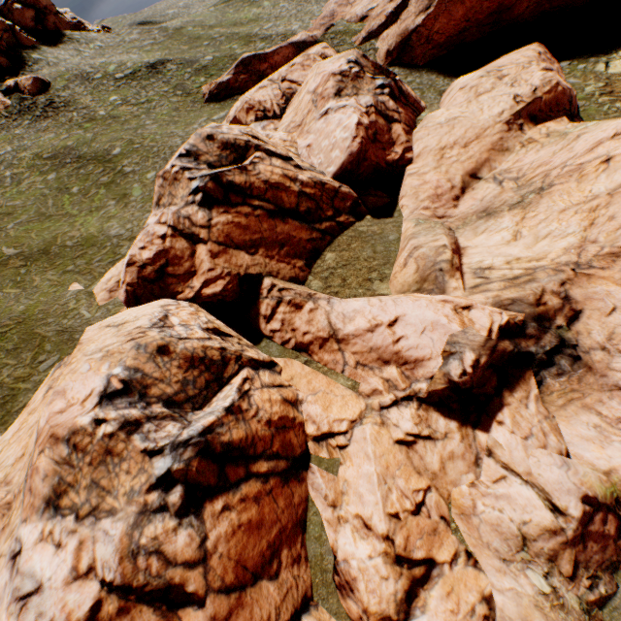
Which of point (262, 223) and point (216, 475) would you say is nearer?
point (216, 475)

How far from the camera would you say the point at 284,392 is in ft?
50.0

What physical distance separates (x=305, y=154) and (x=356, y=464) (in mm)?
23576

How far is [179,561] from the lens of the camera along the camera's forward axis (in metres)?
9.54

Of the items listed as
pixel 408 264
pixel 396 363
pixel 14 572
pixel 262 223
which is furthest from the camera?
pixel 262 223

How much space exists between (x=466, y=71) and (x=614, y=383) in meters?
34.8

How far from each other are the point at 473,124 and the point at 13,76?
61777mm

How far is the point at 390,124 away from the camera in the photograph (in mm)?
24812

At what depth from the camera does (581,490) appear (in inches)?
441

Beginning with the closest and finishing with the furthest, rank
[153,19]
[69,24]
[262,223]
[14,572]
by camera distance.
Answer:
[14,572] → [262,223] → [69,24] → [153,19]

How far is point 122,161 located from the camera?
106ft

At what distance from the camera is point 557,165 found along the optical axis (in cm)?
1806

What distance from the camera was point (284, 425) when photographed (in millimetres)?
14078

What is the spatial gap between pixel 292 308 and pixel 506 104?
74.0 feet

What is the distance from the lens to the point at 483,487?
40.8 ft

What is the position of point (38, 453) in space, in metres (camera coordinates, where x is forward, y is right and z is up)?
(11.12, -9.74, -5.12)

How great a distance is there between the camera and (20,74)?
4459 cm

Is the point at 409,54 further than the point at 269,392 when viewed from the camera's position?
Yes

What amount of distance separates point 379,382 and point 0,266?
1187 inches

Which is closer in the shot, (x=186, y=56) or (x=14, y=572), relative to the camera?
(x=14, y=572)

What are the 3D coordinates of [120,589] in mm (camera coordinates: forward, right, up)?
(8734, -5336, -7847)

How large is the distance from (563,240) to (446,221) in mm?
6857

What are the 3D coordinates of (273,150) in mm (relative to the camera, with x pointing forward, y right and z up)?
(22344, -2688, 11486)
